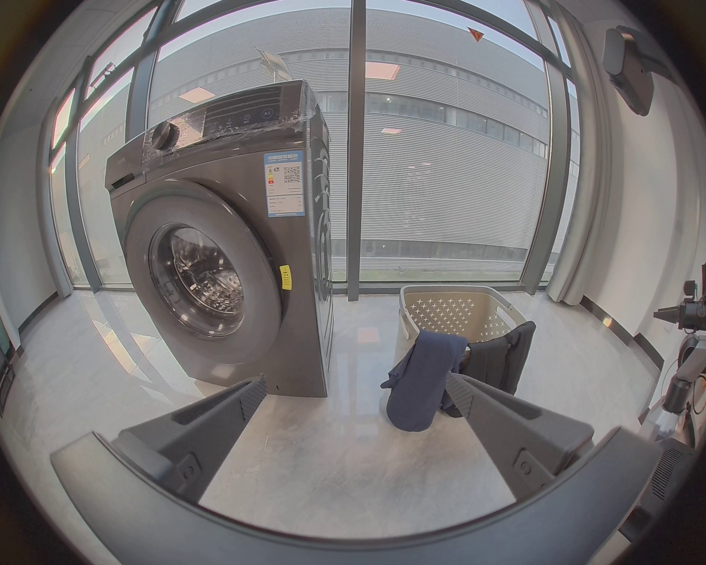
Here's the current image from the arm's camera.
the laundry basket range from camera: 66 cm
line length the washing machine at (242, 242) to the surface at (467, 135): 132 cm
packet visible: no
the surface at (397, 243) compared to the surface at (194, 364), nearer: the surface at (194, 364)
the navy garment camera depth: 40 cm
